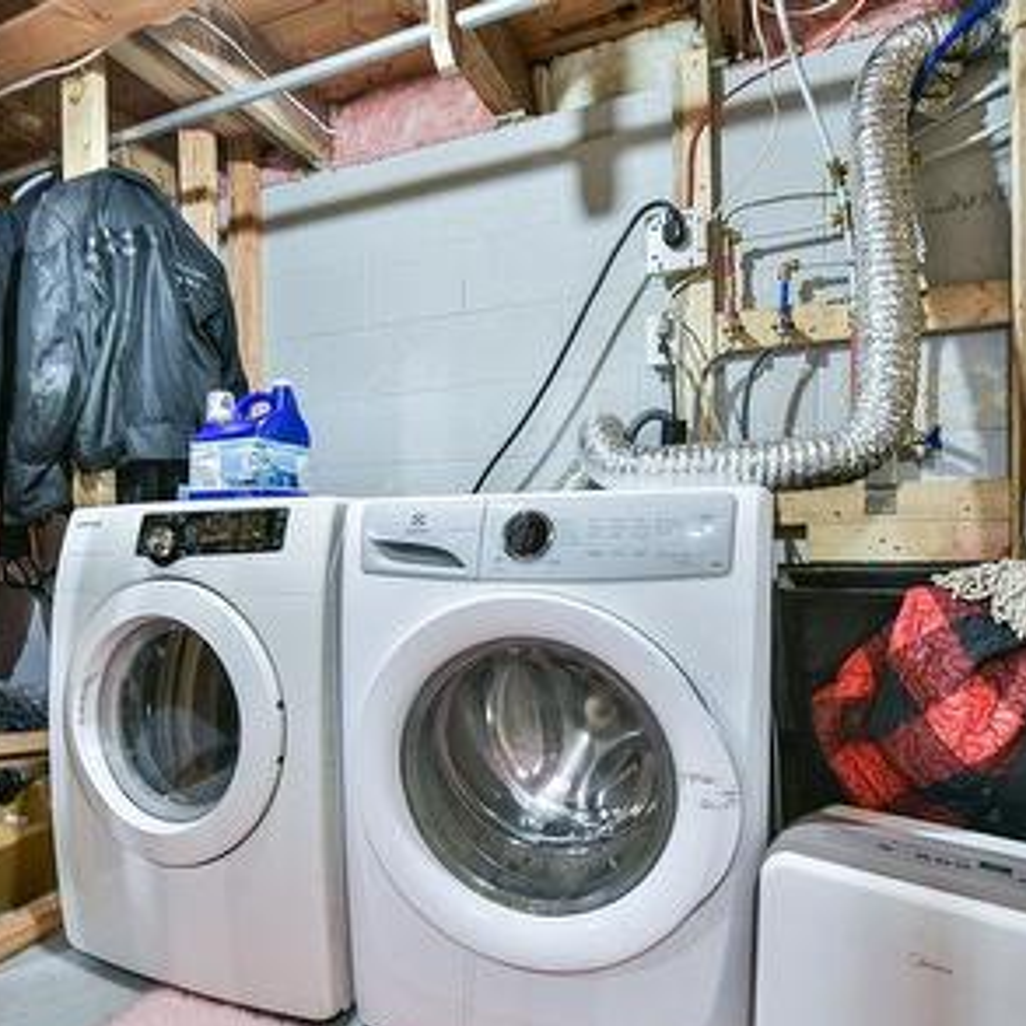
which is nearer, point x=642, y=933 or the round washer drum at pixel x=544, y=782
point x=642, y=933
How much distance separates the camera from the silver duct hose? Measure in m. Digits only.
1.69
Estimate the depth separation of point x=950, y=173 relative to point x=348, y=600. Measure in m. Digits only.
0.41
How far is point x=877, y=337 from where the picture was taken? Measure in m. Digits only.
1.69
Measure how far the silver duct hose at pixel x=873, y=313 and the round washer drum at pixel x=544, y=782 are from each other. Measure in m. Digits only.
1.02
